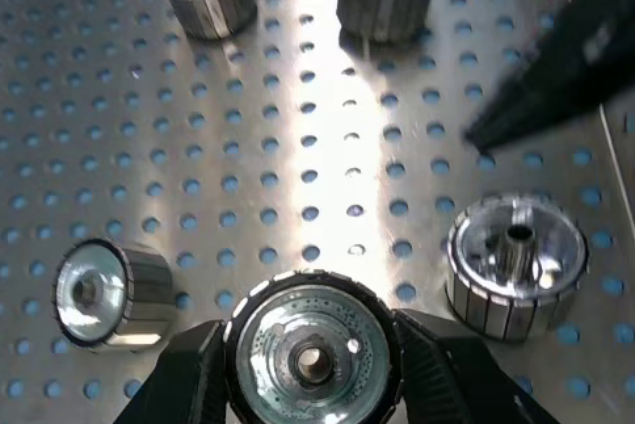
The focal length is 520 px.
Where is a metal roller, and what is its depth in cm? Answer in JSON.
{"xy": [517, 252], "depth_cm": 13.3}
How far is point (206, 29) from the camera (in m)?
0.216
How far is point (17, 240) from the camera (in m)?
0.205
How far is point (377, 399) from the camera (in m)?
0.103
